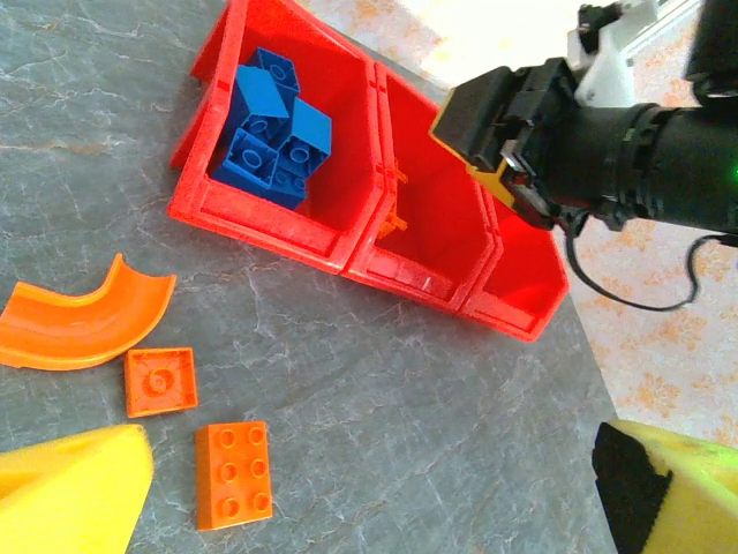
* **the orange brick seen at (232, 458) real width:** 3.6 centimetres.
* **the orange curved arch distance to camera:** 20.6 centimetres.
